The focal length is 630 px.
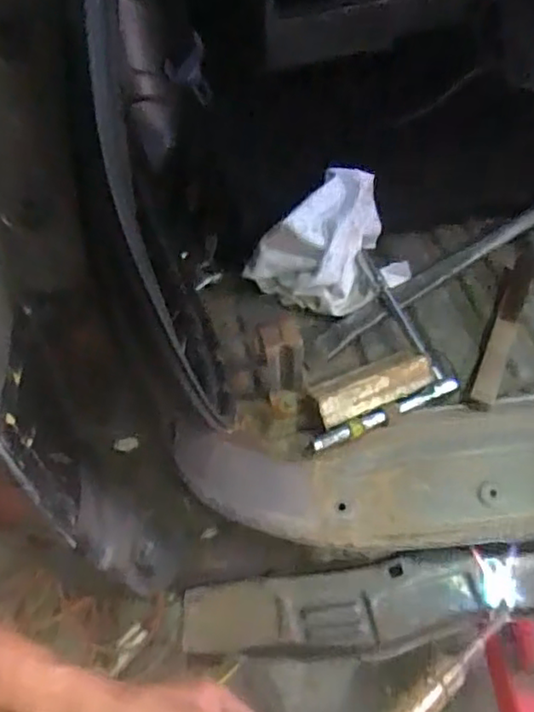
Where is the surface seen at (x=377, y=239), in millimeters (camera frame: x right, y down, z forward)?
(158, -166, 869)

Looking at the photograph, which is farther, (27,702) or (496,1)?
(496,1)

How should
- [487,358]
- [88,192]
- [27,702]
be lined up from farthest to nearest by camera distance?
[487,358] > [27,702] > [88,192]

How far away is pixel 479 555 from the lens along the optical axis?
66.2cm

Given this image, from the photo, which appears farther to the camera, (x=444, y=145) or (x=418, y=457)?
(x=444, y=145)

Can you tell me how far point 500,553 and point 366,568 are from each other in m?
0.144

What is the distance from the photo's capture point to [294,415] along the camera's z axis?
730mm

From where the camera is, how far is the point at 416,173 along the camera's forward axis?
89.1 cm

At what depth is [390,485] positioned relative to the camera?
0.675 m

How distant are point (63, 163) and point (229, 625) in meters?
0.500

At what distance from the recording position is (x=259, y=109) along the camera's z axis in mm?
854

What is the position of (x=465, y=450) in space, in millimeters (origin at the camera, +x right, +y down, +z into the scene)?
(223, 105, 698)

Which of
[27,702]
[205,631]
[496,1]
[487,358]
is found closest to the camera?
[27,702]

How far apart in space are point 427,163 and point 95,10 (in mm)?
728

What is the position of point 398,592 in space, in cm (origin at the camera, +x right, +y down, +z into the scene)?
(13.4, 23.7, 64.7)

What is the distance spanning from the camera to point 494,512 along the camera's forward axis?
0.654m

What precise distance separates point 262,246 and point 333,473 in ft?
0.982

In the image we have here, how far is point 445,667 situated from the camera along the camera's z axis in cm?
51.8

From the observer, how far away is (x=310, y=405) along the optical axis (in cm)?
73.4

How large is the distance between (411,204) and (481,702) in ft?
2.999

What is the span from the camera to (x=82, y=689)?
433mm

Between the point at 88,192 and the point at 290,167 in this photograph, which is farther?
the point at 290,167

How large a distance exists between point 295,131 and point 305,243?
18.9 centimetres
